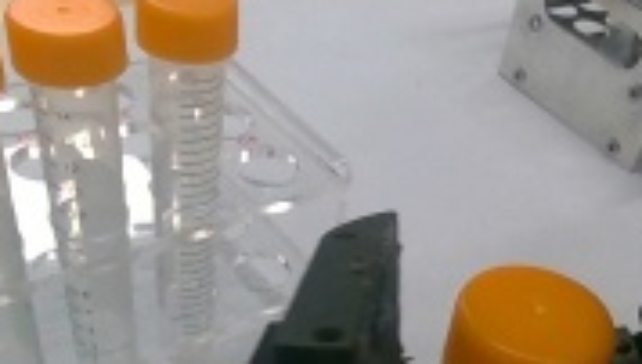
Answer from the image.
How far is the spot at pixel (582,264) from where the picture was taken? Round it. Its depth is about 12 inches.
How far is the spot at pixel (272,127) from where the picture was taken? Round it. Its depth is about 9 inches.
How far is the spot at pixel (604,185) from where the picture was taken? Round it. Its depth is about 14 inches.
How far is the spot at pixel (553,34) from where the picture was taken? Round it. Its depth is about 15 inches.
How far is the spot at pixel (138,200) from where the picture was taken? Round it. Its depth is about 8 inches.
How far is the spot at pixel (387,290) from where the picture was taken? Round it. Its depth is about 4 inches.
